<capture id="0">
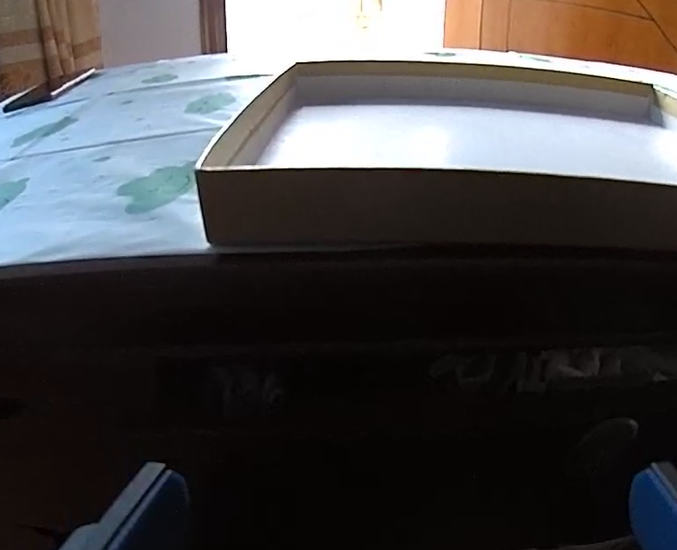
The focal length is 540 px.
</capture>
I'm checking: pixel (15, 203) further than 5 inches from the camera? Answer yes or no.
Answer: yes
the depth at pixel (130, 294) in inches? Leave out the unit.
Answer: 7.8
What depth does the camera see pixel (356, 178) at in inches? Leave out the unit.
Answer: 7.1
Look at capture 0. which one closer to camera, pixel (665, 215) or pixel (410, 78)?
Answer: pixel (665, 215)
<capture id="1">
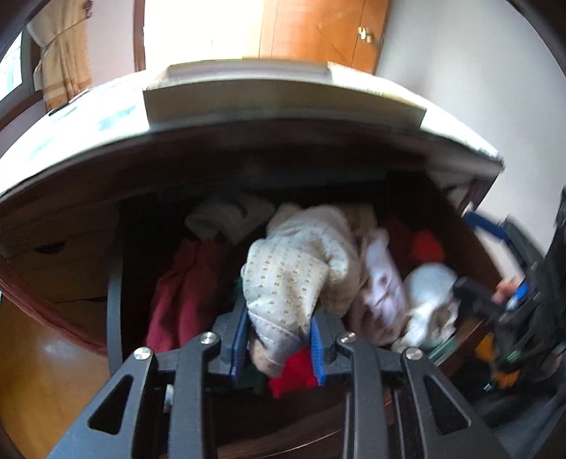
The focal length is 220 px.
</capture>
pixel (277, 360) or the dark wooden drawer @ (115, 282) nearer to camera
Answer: pixel (277, 360)
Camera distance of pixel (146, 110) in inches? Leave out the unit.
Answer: 4.5
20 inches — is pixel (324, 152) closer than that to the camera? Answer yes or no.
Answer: yes
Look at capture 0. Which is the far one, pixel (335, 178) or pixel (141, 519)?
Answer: pixel (335, 178)
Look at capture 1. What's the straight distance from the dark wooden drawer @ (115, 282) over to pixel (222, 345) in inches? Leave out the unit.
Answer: 4.3
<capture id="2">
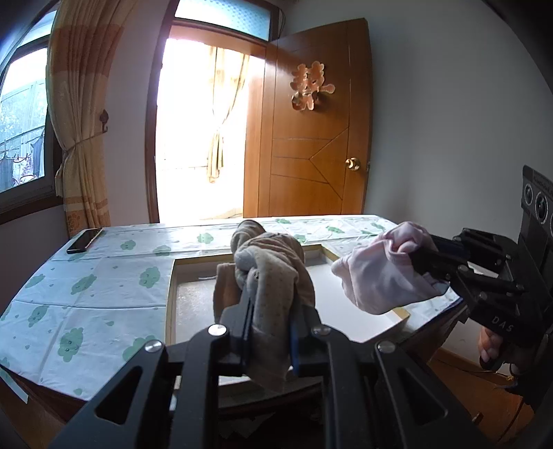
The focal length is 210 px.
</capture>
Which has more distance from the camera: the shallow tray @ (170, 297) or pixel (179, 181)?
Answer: pixel (179, 181)
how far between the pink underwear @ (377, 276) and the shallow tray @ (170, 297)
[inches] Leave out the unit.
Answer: 10.1
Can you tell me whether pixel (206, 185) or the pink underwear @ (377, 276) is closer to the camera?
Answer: pink underwear @ (377, 276)
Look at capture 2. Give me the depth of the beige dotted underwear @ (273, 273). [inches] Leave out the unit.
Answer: 3.9
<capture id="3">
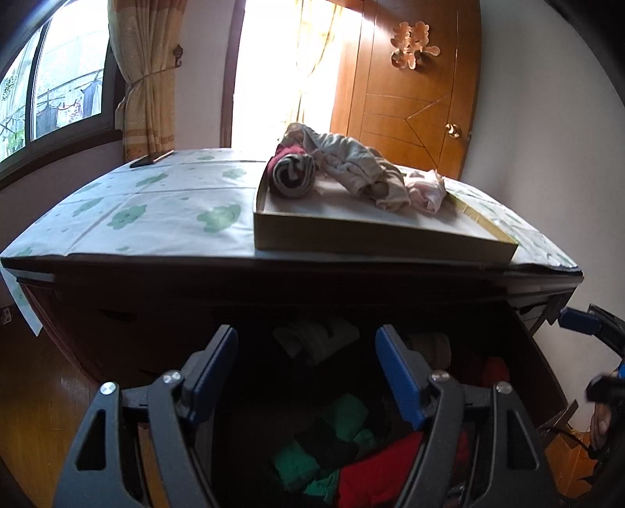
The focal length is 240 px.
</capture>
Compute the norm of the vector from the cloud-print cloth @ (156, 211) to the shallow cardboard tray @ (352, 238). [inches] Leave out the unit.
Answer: 8.2
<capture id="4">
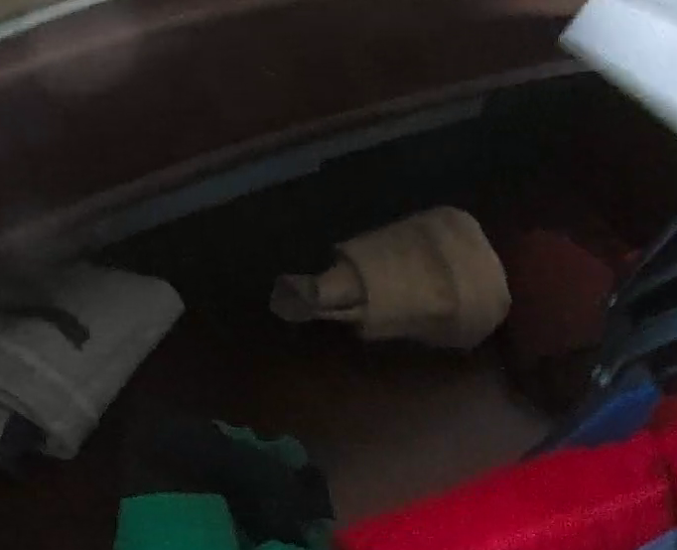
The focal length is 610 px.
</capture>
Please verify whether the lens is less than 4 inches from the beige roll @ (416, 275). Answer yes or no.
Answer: no
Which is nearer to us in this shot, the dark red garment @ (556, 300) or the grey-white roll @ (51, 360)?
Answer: grey-white roll
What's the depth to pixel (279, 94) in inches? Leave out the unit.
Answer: 5.6
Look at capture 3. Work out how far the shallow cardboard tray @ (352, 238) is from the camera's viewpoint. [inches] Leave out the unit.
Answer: 7.0
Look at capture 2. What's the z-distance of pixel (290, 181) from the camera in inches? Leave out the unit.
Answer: 50.2
